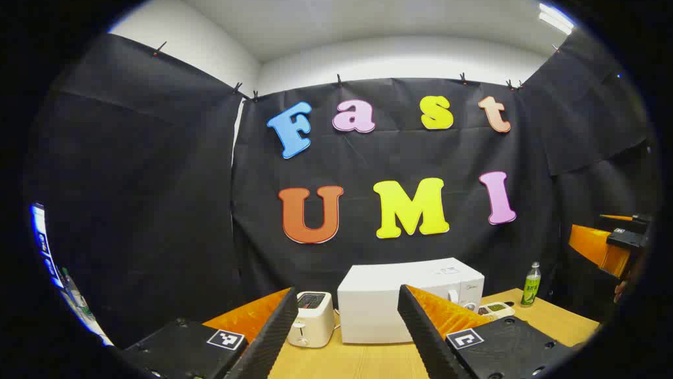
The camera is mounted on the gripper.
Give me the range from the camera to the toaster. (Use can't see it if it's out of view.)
44.6 cm, roughly.
